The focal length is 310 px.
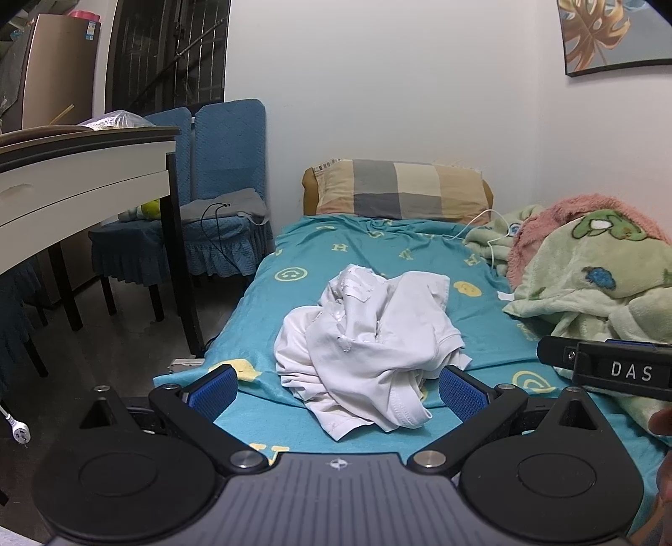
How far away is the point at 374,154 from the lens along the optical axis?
1376 mm

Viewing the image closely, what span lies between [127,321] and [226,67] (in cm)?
137.1

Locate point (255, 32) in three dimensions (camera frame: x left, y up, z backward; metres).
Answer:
(0.414, 1.308, -1.130)

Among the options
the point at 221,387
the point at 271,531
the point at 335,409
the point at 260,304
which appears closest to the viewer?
the point at 271,531

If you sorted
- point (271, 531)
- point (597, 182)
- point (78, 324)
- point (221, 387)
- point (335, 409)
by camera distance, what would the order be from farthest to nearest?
1. point (78, 324)
2. point (597, 182)
3. point (335, 409)
4. point (221, 387)
5. point (271, 531)

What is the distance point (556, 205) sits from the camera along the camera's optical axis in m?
0.66

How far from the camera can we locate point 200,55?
1.23 m

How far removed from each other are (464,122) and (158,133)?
129.8 centimetres

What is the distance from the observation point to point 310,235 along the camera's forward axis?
978 millimetres

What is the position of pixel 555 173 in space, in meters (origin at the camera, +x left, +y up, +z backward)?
(-1.019, 0.563, -1.137)

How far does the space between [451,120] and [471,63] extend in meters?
0.35

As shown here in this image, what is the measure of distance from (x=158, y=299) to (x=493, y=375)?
1379 millimetres

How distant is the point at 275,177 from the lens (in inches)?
58.19

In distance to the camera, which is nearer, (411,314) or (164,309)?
(411,314)

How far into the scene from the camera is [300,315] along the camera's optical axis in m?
0.47

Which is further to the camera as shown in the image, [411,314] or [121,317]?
[121,317]

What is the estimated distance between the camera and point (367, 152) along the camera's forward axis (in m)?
1.38

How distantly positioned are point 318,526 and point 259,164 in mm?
1580

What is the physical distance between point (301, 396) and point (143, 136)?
711 millimetres

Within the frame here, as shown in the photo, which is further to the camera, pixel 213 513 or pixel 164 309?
pixel 164 309

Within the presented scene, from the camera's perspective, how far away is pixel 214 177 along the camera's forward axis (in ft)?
4.65

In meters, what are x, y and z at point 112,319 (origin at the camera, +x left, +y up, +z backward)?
(1.142, -0.129, -1.302)

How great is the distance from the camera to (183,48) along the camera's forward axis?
121.0 cm
